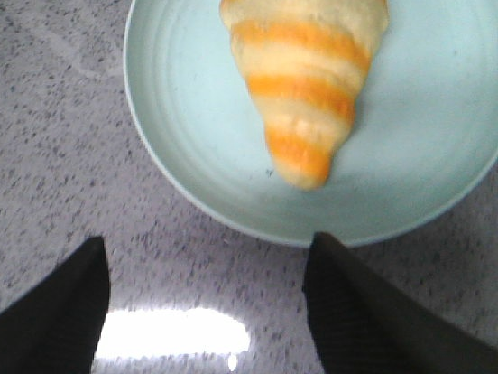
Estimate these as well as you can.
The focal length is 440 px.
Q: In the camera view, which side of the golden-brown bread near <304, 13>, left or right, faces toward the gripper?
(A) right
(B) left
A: (B) left
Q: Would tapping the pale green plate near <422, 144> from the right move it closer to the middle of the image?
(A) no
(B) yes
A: (B) yes
